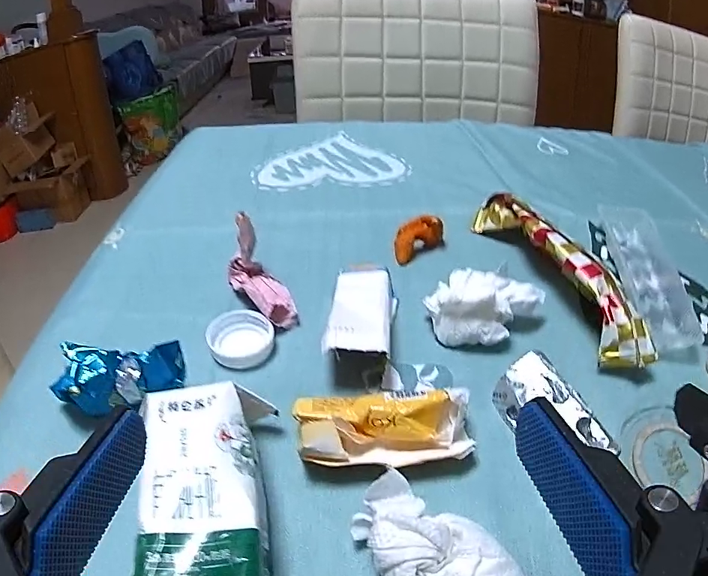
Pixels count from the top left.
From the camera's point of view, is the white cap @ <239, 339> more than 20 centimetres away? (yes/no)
yes
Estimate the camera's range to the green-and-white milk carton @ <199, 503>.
15.5 centimetres
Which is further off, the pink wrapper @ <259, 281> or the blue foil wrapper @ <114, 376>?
the pink wrapper
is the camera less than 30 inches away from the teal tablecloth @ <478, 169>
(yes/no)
yes
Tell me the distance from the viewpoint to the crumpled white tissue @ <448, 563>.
15.4 centimetres
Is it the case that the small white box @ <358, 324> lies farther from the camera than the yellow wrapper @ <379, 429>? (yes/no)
yes
